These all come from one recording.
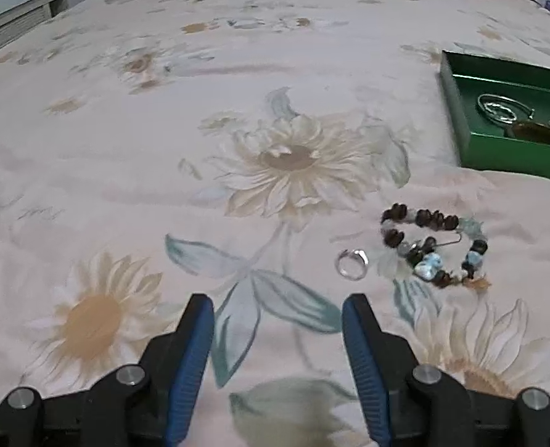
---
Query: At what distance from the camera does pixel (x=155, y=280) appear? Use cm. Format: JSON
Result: {"estimate_cm": 21.2}
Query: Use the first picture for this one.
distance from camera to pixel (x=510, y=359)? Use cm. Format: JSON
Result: {"estimate_cm": 15.9}
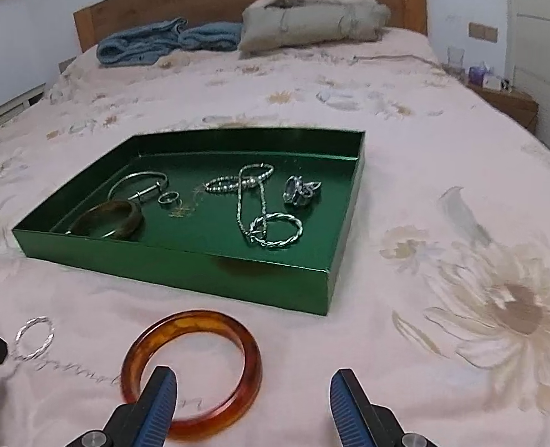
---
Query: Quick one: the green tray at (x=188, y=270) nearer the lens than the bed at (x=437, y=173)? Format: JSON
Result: {"estimate": true}
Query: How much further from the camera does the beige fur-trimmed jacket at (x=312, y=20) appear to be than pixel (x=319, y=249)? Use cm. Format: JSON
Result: {"estimate_cm": 81.5}
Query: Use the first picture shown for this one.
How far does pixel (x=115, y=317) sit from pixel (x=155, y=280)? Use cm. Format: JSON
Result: {"estimate_cm": 3.3}
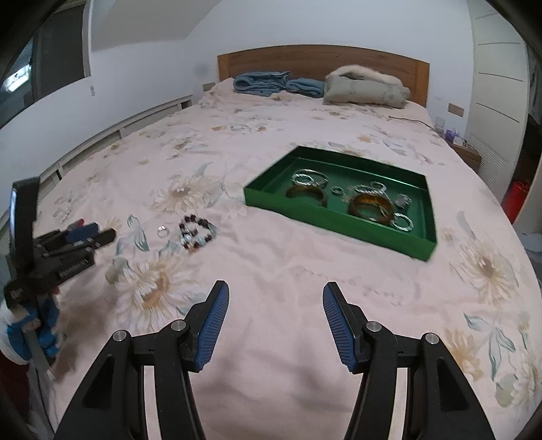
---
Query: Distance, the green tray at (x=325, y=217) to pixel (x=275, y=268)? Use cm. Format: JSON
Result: {"estimate_cm": 9.7}
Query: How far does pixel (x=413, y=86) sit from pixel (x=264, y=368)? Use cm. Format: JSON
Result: {"estimate_cm": 188.4}
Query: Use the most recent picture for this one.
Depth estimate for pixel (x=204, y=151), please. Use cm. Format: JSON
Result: {"estimate_cm": 55.1}
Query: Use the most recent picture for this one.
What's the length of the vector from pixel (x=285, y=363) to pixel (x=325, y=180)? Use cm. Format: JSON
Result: {"estimate_cm": 32.3}
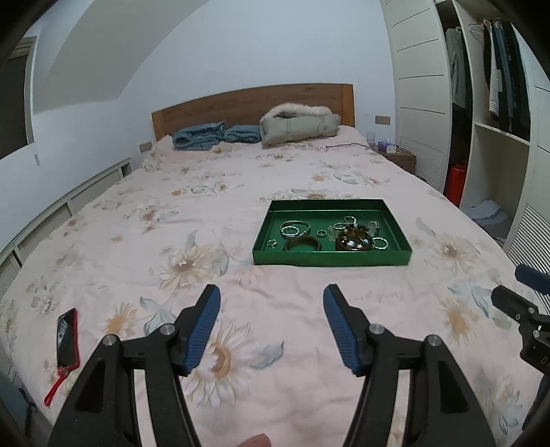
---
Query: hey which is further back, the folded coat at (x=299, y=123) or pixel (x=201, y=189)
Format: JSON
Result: {"estimate": "folded coat at (x=299, y=123)"}
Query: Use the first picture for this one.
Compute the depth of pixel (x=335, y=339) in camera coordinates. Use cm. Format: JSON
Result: {"estimate_cm": 17.9}
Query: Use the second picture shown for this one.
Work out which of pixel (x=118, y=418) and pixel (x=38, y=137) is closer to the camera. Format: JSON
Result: {"estimate": "pixel (x=118, y=418)"}
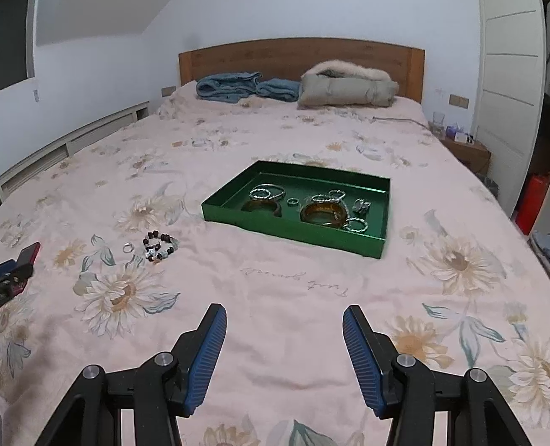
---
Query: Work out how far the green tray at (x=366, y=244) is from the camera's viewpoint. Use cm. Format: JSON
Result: {"estimate_cm": 33.6}
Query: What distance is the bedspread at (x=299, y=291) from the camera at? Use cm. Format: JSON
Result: {"estimate_cm": 30.1}
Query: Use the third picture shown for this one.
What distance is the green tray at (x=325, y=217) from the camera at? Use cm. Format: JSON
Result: {"estimate_cm": 27.7}
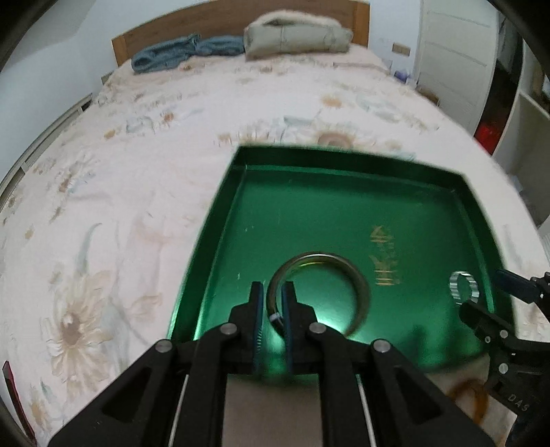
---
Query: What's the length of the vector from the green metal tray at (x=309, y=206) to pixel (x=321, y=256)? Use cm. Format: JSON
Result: {"estimate_cm": 6.0}
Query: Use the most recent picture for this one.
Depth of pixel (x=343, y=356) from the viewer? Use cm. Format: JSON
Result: {"estimate_cm": 6.2}
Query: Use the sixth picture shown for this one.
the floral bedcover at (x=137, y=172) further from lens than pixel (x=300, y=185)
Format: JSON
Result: {"estimate": true}
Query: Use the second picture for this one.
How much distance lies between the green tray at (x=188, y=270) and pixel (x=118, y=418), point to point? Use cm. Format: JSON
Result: {"estimate_cm": 13.5}
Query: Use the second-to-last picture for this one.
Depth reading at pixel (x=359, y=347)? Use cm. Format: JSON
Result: {"estimate_cm": 8.2}
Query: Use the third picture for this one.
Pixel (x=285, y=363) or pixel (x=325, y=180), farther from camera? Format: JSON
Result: {"estimate": "pixel (x=325, y=180)"}
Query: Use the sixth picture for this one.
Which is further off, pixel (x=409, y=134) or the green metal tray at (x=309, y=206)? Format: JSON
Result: {"estimate": "pixel (x=409, y=134)"}
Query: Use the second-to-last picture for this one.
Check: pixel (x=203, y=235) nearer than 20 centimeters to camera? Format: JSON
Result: {"estimate": false}
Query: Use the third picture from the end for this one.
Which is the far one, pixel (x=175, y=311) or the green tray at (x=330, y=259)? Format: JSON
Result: {"estimate": "green tray at (x=330, y=259)"}
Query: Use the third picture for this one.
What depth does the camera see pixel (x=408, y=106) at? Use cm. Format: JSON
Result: {"estimate_cm": 96.8}
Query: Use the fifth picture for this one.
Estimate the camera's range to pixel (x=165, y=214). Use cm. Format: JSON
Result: {"estimate_cm": 45.8}
